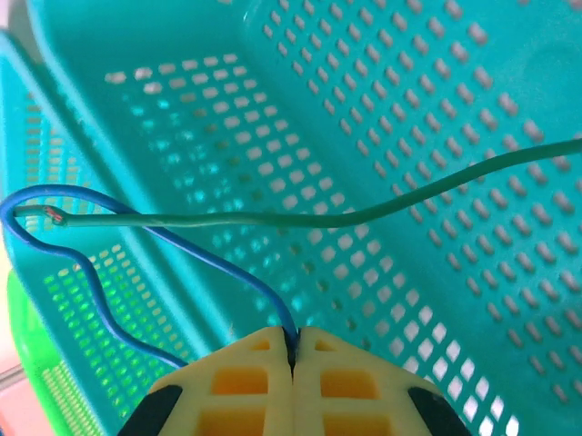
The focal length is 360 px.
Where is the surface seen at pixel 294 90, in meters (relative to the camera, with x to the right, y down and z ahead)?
(0.003, -0.074, 0.207)

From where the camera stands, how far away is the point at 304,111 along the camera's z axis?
0.21 metres

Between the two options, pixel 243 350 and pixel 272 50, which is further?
pixel 272 50

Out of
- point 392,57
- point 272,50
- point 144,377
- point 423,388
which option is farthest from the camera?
point 144,377

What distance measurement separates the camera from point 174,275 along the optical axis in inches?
5.80

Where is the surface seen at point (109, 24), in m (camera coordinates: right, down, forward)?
(-0.087, -0.094, 0.172)

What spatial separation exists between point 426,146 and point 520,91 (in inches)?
1.72

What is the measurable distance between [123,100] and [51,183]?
192 millimetres

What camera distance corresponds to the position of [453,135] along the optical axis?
0.542ft

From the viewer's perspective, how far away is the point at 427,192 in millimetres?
176

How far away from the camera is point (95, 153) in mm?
162

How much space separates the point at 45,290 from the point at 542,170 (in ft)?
1.34

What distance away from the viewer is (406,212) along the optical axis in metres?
0.19

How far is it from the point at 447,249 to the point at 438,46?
0.316ft

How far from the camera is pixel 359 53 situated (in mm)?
180

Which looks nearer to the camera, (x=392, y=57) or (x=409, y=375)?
(x=409, y=375)

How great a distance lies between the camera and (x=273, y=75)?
0.21 metres
